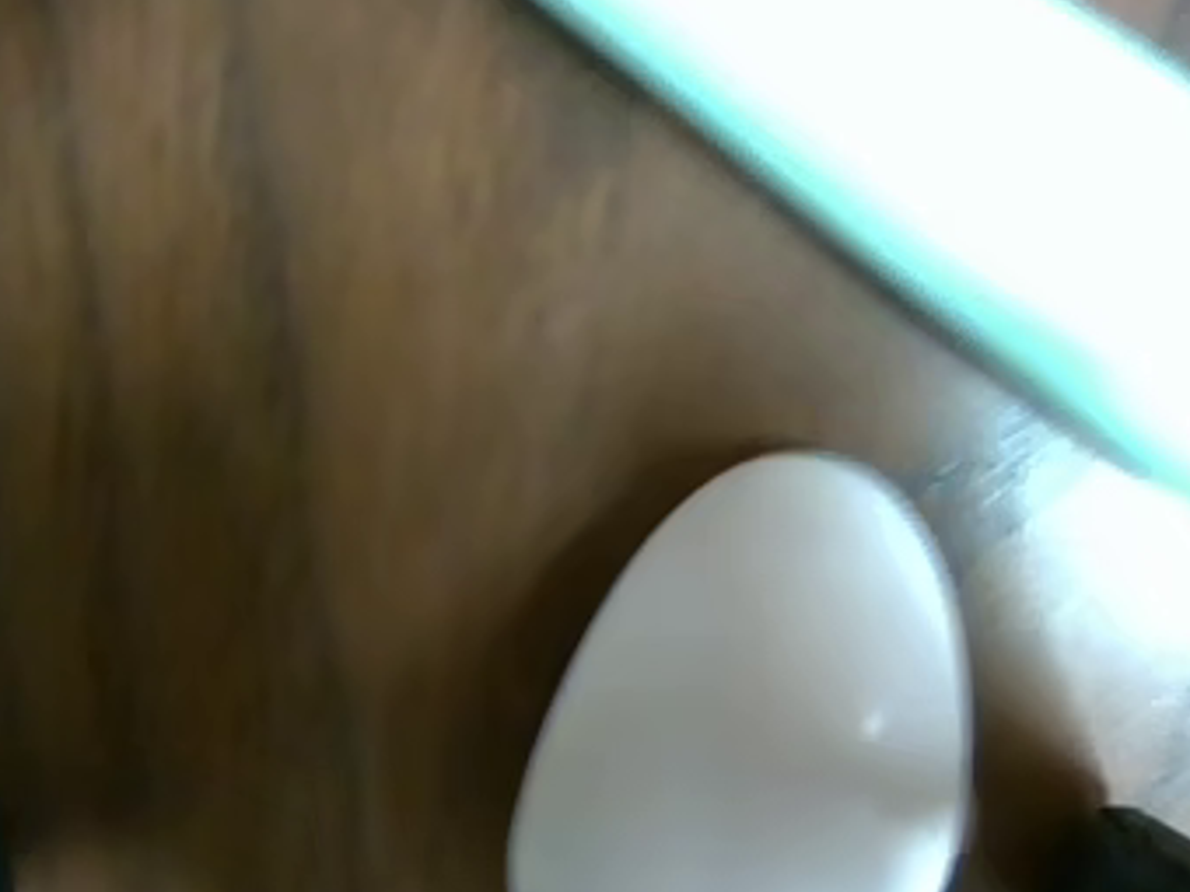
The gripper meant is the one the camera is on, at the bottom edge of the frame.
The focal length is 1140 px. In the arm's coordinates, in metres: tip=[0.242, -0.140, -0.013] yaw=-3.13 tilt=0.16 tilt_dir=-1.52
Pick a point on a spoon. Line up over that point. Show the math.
Spoon: pixel (740, 809)
Where the gripper would land: (523, 883)
Gap right in the image ≈ 0.017 m
Gap up in the image ≈ 0.008 m
Image right, in the arm's axes = (cos(yaw), sin(yaw)) = (cos(-3.13), sin(-3.13)) = (-1.000, -0.012)
Image up, in the arm's axes = (-sin(yaw), cos(yaw)) = (0.012, -1.000)
Move = gap right × image right + gap up × image up = 0.017 × (-1.000, -0.012) + 0.008 × (0.012, -1.000) = (-0.017, -0.008) m
Goal = tip + move = (0.242, -0.140) + (-0.017, -0.008) = (0.225, -0.148) m
Distance to move = √((-0.017)² + (-0.008)²) = 0.019 m
Lined up to begin with (within 0.02 m)? 0.019 < 0.02, so yes
